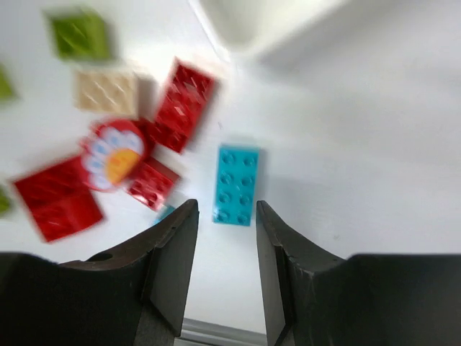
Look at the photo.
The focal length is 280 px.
Estimate the distance from the camera to the green lego @ (x=79, y=32). Answer in metres.
Answer: 0.198 m
How much more forward travel do the fingers need to be level with the beige lego @ (x=104, y=91) in metres?
Answer: 0.095 m
tcp to the cyan square studded brick @ (x=238, y=163) along the approach axis, how far
Answer in metres.
Answer: 0.062 m
left shift needed to align gripper with the beige lego @ (x=104, y=91)? (Y/N)
Answer: Y
Does the end effector need a leftward or rightward shift to align with the green lego @ (x=79, y=32)?
Answer: Left
